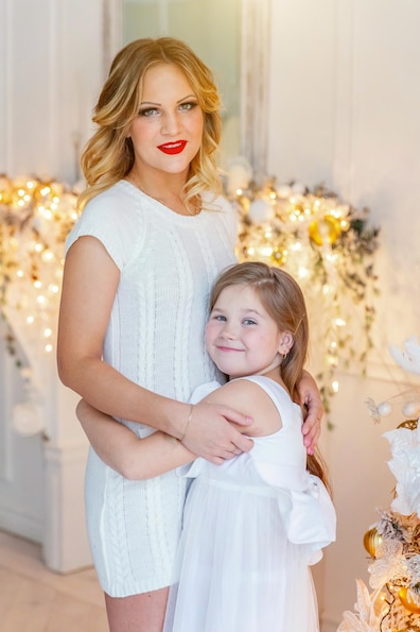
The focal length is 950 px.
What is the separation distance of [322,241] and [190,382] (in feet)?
4.58

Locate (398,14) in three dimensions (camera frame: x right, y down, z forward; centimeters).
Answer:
(57, -92, 291)

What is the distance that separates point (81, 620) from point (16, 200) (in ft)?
5.18

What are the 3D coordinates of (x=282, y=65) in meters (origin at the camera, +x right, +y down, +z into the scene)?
(0.25, -0.88, 3.35)

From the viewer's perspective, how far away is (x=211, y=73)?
181cm

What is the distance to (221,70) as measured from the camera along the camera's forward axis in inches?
141

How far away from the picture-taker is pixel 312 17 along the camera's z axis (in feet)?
10.6

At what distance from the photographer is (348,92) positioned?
3098 mm

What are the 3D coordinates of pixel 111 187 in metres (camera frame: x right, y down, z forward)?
(-0.18, -0.23, 1.72)

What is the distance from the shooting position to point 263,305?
167 cm

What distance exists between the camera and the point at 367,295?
120 inches

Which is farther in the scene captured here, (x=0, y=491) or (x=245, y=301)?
(x=0, y=491)

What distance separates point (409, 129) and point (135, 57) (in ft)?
4.71

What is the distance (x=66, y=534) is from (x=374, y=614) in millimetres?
2086

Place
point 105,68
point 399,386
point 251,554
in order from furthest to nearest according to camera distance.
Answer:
point 105,68
point 399,386
point 251,554

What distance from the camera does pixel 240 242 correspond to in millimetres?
3171

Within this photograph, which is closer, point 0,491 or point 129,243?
point 129,243

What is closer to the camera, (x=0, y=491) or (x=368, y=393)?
(x=368, y=393)

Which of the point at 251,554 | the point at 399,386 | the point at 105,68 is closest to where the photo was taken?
the point at 251,554

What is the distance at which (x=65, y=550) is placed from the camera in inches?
152

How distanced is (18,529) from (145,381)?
286 cm

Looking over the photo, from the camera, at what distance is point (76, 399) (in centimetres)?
385

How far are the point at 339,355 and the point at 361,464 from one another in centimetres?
36
